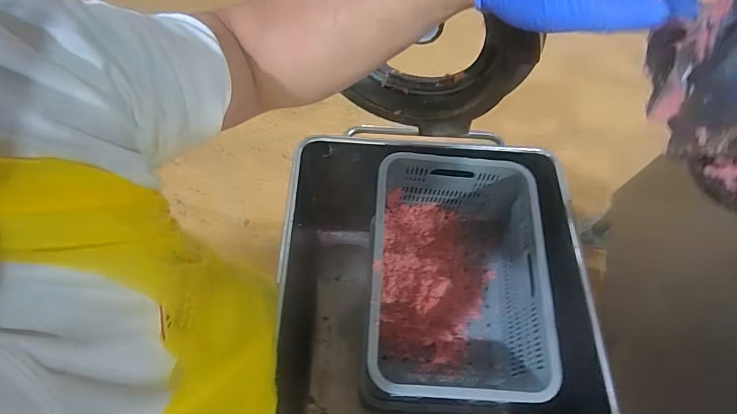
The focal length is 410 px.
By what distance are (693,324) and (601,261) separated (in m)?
0.667

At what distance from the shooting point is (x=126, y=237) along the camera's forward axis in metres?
0.224

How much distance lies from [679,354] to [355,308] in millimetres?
856

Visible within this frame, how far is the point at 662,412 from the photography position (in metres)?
0.892

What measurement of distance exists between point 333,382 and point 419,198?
23.50 inches

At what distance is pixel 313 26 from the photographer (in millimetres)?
332

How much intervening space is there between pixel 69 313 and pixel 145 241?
53mm

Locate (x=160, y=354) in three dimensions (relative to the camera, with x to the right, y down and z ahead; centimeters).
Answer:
(-12.4, 8.8, 24.7)

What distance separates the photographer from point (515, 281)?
3.072ft

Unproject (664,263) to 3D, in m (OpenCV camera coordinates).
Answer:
(0.832, 0.161, 1.121)

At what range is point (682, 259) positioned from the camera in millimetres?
1044

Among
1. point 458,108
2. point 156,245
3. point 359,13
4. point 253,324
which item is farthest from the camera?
point 458,108

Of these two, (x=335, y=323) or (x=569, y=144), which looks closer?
(x=335, y=323)

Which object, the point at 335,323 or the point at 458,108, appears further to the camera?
the point at 335,323

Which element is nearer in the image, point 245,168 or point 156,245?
point 156,245

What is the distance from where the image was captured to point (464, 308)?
102.0cm

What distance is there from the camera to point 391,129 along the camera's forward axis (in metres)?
1.073

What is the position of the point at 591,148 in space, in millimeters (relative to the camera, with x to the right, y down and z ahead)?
(957, -249, 1728)

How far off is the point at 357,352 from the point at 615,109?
1.498 m

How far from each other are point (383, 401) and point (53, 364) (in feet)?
2.777

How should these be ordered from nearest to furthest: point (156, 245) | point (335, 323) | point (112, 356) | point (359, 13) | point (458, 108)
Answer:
point (112, 356) → point (156, 245) → point (359, 13) → point (458, 108) → point (335, 323)

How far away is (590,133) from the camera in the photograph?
176.5cm

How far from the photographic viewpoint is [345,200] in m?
1.245
